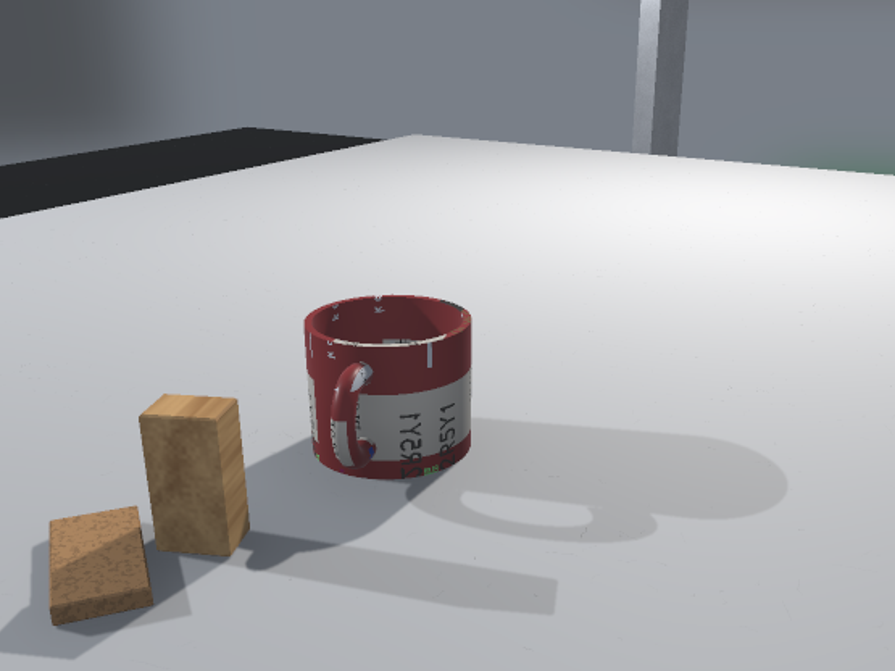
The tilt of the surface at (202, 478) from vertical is 0 deg.
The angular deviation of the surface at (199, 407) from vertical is 90 deg.
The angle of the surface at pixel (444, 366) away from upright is 0 deg.
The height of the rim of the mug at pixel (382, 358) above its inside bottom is 5.8 centimetres.
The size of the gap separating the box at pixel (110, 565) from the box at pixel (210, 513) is 0.4 centimetres.
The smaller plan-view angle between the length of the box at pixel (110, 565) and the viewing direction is 20 deg.
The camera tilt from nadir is 71 deg.
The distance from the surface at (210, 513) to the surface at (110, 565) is 3.8 centimetres.
